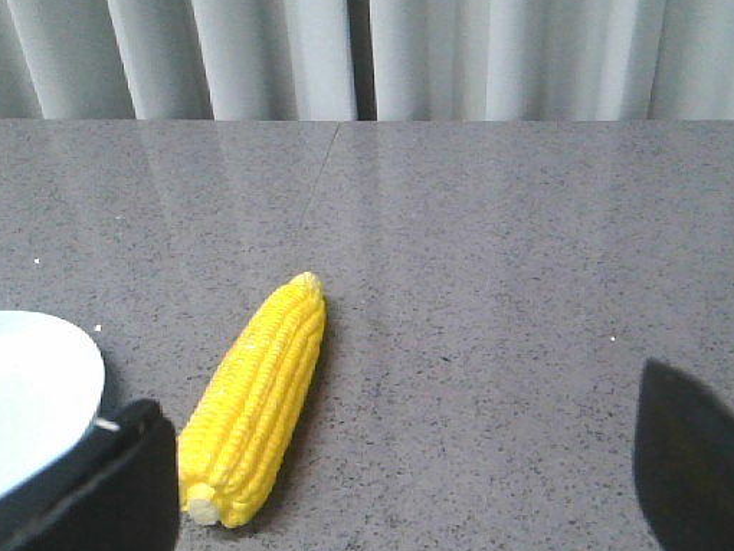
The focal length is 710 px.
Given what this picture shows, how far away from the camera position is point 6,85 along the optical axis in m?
0.81

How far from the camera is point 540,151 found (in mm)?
666

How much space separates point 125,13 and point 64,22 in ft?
0.25

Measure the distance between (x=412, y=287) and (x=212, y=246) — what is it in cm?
16.8

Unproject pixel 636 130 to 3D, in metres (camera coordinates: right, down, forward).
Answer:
(0.269, -0.145, 0.693)

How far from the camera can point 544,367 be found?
1.410 feet

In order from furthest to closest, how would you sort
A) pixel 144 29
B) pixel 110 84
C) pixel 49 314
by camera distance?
pixel 110 84, pixel 144 29, pixel 49 314

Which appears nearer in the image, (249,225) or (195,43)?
(249,225)

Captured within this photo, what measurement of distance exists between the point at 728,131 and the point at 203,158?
1.681ft

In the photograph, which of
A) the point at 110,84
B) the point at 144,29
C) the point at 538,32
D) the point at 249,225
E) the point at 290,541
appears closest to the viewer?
the point at 290,541

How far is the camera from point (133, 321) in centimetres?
49.2

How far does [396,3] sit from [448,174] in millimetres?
185

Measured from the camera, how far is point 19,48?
77.8cm

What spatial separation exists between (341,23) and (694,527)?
672 mm

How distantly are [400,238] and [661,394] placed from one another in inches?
17.82

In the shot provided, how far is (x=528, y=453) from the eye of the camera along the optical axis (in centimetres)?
37.7

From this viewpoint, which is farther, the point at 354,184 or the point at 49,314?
the point at 354,184

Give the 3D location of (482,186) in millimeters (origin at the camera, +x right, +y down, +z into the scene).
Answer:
(102, -79, 618)

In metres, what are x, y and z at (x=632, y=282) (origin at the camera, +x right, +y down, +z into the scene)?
(0.186, 0.005, 0.492)

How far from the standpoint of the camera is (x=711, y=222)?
549mm

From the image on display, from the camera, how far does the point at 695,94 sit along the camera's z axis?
702 millimetres

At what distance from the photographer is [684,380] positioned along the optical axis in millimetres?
112

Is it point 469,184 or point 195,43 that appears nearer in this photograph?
point 469,184
